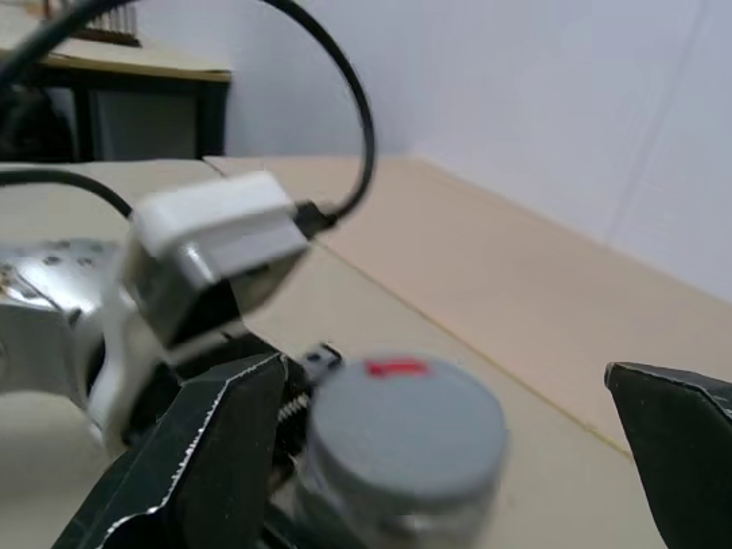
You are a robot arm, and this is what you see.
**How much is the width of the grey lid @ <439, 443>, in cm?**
About 5.2 cm

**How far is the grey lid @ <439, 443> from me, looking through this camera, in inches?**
About 5.3 in

